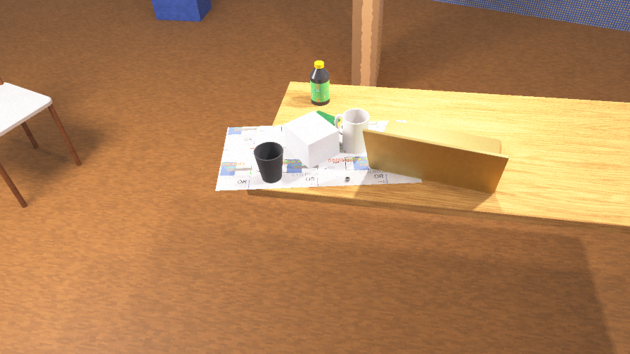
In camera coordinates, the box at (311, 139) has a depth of 1.30 m.
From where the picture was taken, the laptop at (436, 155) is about 1.14 m away.
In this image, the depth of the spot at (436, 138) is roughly 1.41 m.
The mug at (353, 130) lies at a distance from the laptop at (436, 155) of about 0.27 m.
